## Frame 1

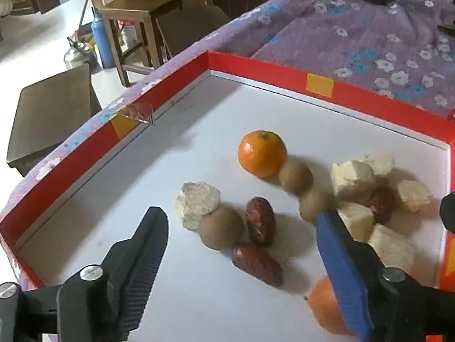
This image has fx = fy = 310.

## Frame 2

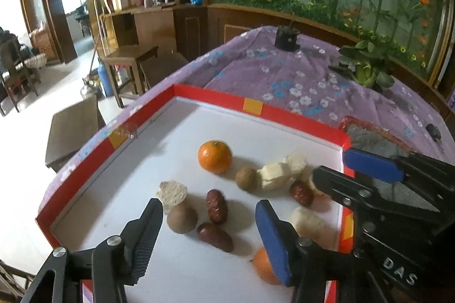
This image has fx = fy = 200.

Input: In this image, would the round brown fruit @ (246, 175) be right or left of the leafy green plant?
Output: left
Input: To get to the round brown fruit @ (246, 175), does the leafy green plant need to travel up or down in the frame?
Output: down
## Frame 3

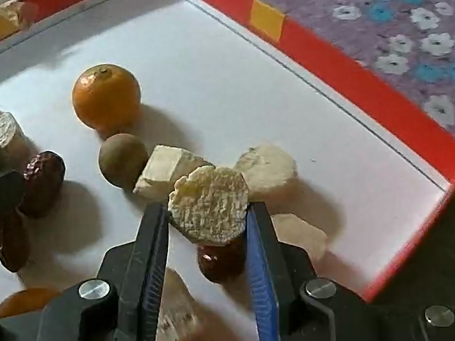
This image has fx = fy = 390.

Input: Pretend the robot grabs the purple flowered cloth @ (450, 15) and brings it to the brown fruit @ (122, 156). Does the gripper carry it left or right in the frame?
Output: left
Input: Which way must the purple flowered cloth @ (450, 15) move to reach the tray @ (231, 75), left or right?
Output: left
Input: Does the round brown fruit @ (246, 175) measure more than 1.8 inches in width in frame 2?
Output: No
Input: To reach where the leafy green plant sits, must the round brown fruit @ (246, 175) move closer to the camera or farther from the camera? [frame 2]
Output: farther
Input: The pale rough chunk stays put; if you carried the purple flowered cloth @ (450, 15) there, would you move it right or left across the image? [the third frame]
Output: left
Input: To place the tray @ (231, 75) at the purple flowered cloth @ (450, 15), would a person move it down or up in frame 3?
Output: up
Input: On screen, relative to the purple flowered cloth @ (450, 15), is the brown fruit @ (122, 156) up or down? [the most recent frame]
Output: down
